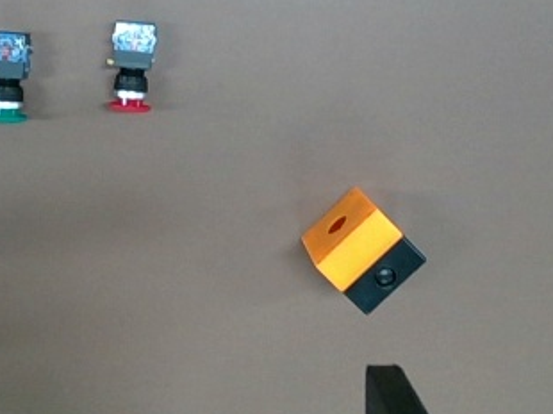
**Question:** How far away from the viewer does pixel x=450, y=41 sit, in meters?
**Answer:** 0.631 meters

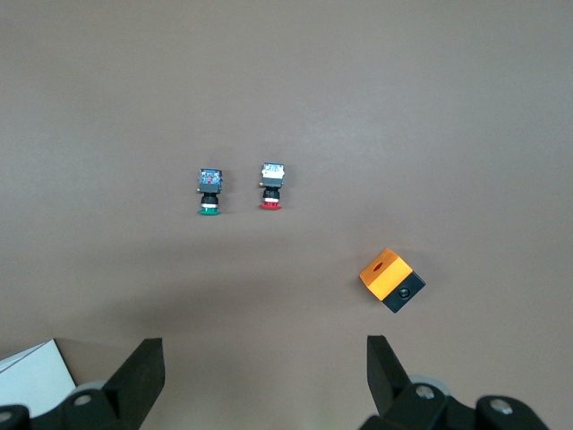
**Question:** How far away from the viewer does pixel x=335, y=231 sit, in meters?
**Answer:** 0.625 meters

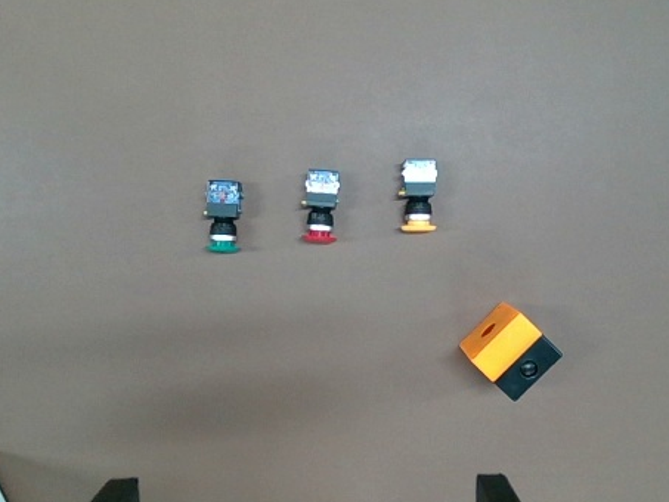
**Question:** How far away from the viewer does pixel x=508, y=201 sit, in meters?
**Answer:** 0.645 meters

